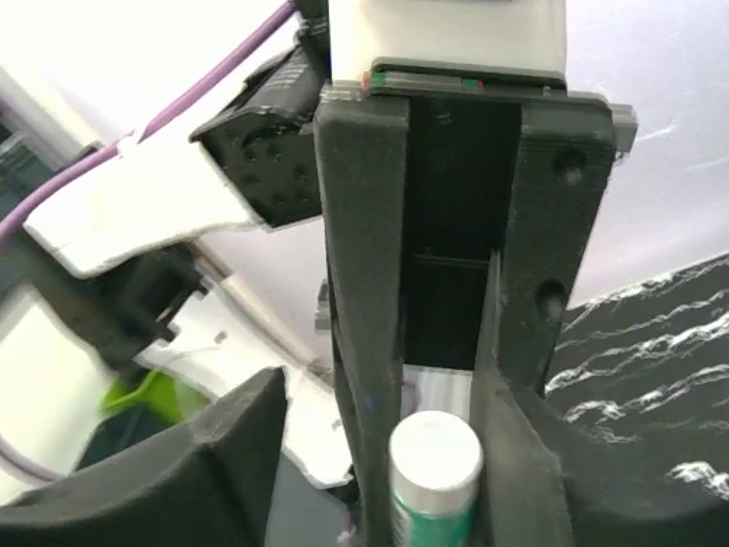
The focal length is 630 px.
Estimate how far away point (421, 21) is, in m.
0.15
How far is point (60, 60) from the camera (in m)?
0.68
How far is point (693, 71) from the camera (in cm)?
59.2
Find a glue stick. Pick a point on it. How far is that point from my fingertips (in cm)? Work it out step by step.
Where the fingertips would meet: pixel (380, 380), depth ≈ 14.9 cm
Glue stick: pixel (436, 447), depth ≈ 13.6 cm
Ahead = object depth − fingertip depth = 13.6 − 14.9 = -1.3 cm
Right of the fingertips ≈ 1.3 cm
Down from the fingertips ≈ 1.3 cm
Straight-line distance = √(ahead² + right² + down²) = √((-1.3)² + 1.3² + 1.3²) = 2.3 cm
